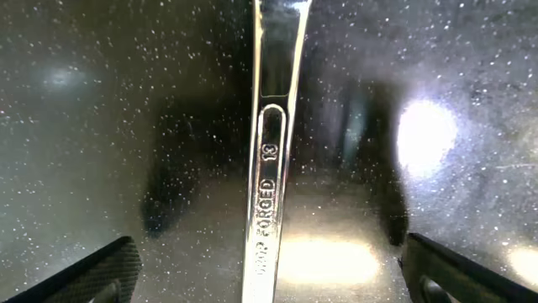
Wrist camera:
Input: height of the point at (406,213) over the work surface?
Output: 0.0 centimeters
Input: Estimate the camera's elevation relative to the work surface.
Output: 7.9 centimeters
